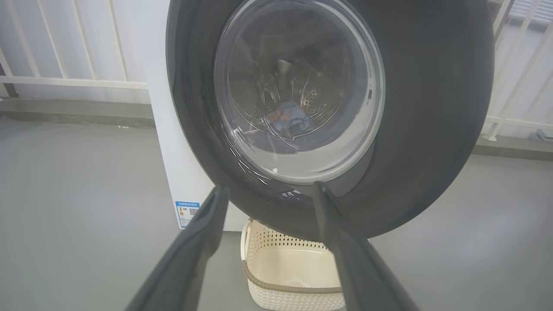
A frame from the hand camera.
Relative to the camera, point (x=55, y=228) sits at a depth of 0.632 m.
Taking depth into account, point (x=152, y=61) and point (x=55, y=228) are 0.659 m apart.
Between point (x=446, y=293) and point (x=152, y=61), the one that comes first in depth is point (x=152, y=61).
